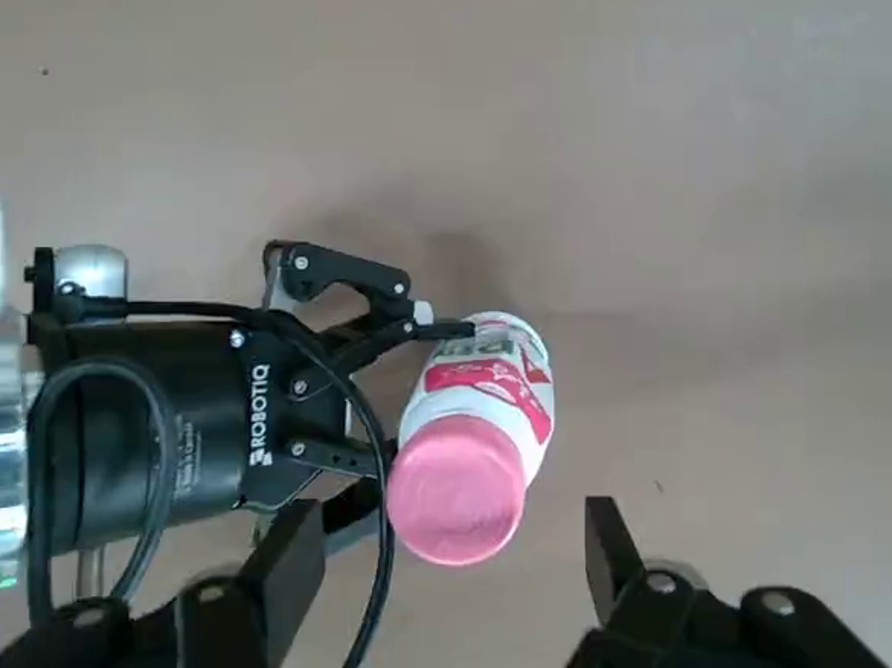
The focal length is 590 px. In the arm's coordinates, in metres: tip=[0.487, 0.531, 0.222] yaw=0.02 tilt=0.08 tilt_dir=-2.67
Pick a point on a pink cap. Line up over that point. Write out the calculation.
Pink cap: pixel (455, 491)
Spot straight below the gripper: (462, 492)
Gap right in the picture: about -0.002 m
Gap up in the picture: about 0.000 m
Picture right, in the arm's axes = (cos(yaw), sin(yaw)) = (cos(0.02), sin(0.02)) = (1.000, 0.020)
Picture up, in the arm's axes = (-sin(yaw), cos(yaw)) = (-0.020, 1.000)
Move = gap right * picture right + gap up * picture up = -0.002 * (1.000, 0.020) + 0.000 * (-0.020, 1.000) = (-0.002, 0.000) m
Goal = tip + move = (0.487, 0.531) + (-0.002, 0.000) = (0.485, 0.531) m
Length of the move = sqrt((-0.002)^2 + 0.000^2) = 0.002 m
Lined up already (within 0.02 m)? 0.002 < 0.02, so yes
